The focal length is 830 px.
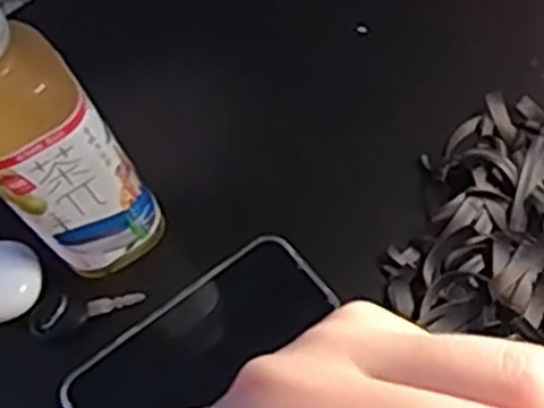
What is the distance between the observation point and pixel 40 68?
0.409 metres

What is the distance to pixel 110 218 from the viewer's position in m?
0.478

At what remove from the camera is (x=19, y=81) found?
1.330ft

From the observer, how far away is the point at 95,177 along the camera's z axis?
452 mm

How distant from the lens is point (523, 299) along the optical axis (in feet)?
1.361

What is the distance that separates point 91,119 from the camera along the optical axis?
43.2cm

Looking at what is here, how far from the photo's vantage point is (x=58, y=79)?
1.361ft

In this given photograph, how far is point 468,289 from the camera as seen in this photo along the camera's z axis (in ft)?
1.432

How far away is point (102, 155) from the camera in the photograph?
0.446 m
